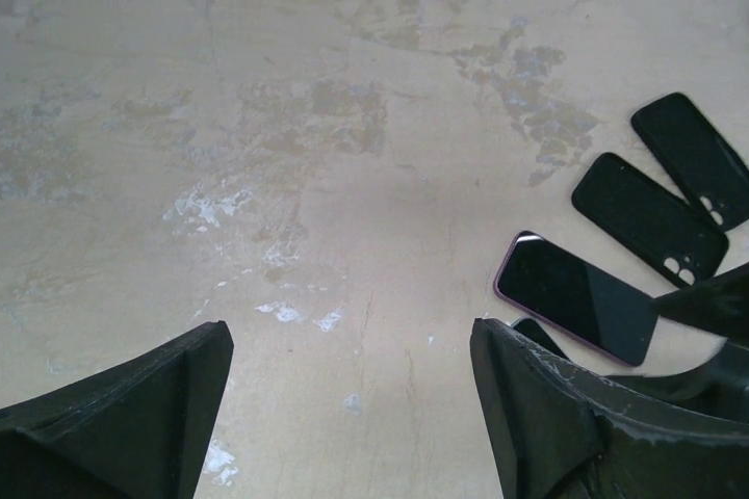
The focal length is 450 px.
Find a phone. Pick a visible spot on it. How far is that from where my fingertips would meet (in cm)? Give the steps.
Where the fingertips would meet: at (352, 329), depth ≈ 14.8 cm
Phone: at (548, 281), depth ≈ 40.1 cm
Forward = object depth - fingertip depth = 40.1 - 14.8 = 25.3 cm
Right of the fingertips ≈ 16.3 cm
Down from the fingertips ≈ 0.0 cm
Straight-line distance = √(forward² + right² + down²) = √(25.3² + 16.3² + 0.0²) = 30.1 cm
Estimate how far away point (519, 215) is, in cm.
42.5
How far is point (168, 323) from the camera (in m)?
0.36
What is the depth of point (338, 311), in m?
0.38
